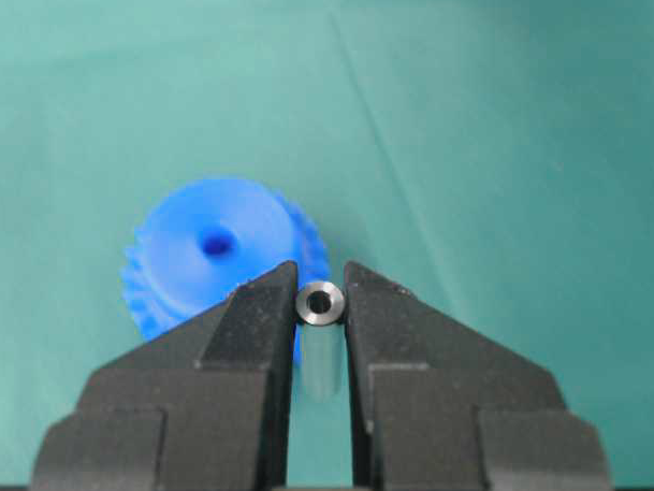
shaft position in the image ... (319, 303)
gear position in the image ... (194, 260)
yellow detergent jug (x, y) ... Not visible
